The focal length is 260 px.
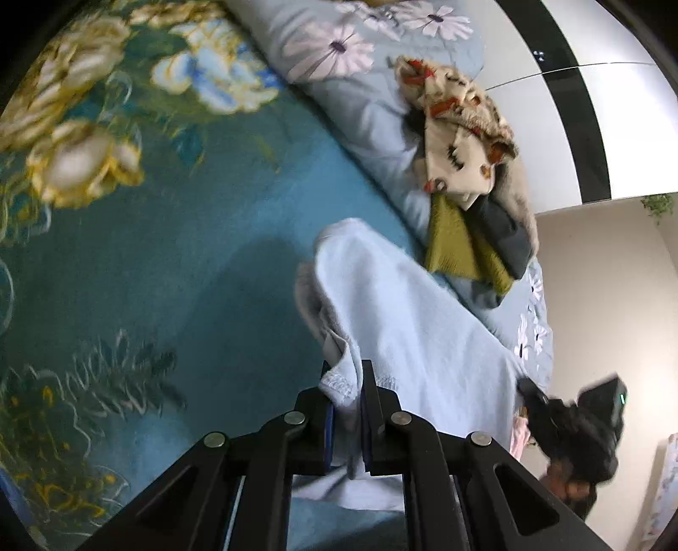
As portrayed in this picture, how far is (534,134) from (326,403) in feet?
5.781

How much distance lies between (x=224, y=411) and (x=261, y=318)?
0.301 ft

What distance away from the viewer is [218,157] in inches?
8.27

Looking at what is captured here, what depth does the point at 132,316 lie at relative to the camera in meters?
0.154

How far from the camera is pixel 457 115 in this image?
0.982 ft

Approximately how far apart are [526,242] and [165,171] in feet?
1.836

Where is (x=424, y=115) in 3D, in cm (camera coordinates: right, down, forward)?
(14.4, -30.8, 35.3)

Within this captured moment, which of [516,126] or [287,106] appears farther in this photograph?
[516,126]

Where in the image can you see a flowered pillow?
(372, 51)

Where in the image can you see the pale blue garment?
[406,322]

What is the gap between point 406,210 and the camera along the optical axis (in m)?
0.378

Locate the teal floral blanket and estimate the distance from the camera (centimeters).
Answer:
(178, 262), 18.4 centimeters

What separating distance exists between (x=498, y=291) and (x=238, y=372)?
45.9 cm

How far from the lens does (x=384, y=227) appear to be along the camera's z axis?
36.9 cm

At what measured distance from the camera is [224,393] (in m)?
0.198

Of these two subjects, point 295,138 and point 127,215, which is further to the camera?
point 295,138

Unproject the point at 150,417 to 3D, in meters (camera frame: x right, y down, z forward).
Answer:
(-0.154, 0.099, 0.151)

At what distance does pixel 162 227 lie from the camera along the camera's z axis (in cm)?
17.5

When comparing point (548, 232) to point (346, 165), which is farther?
point (548, 232)

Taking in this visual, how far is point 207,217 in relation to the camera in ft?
0.668
